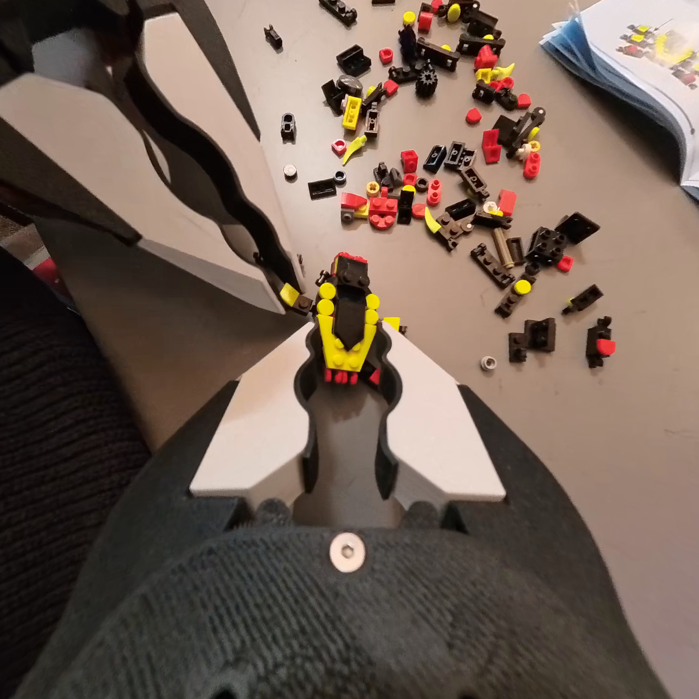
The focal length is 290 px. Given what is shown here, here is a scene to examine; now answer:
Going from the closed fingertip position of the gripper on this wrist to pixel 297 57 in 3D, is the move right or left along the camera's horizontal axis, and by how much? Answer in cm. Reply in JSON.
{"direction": "left", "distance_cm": 3.4}

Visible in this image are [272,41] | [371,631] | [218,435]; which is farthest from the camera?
[272,41]

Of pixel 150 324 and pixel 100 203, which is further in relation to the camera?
pixel 150 324

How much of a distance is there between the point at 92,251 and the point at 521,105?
275mm

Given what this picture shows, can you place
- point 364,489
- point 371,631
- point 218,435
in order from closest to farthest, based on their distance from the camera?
point 371,631
point 218,435
point 364,489

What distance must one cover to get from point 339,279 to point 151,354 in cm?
11.2

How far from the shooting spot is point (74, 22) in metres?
0.088

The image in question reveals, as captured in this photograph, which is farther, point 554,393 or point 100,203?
point 554,393

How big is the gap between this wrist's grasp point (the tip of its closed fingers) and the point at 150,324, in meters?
0.111

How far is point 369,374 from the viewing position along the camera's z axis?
0.153 m

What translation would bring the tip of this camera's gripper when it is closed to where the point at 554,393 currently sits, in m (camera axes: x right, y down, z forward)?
(0.113, 0.038, 0.009)

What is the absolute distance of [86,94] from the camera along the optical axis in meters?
0.082

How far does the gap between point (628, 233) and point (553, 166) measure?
0.198 ft

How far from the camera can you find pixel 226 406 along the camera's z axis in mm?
84

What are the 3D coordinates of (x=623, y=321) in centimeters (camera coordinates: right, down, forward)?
(15.6, -1.6, 16.8)

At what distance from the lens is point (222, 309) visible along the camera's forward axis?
0.543 feet

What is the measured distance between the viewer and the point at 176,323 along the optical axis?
0.164 metres

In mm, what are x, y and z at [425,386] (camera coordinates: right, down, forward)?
(24, 12, 92)

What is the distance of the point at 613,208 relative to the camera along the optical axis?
17.8cm

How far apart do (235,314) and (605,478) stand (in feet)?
0.715

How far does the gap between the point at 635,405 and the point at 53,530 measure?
28.0 cm

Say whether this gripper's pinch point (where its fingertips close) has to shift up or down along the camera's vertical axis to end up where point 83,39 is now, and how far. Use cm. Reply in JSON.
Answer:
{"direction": "up", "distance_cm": 8.3}

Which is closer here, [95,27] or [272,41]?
[95,27]

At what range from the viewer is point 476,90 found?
0.185 m

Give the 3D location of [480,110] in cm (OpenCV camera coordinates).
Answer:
(8.4, -15.3, 18.8)

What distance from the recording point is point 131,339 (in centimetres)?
16.2

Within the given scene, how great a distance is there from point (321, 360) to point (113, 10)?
0.135 meters
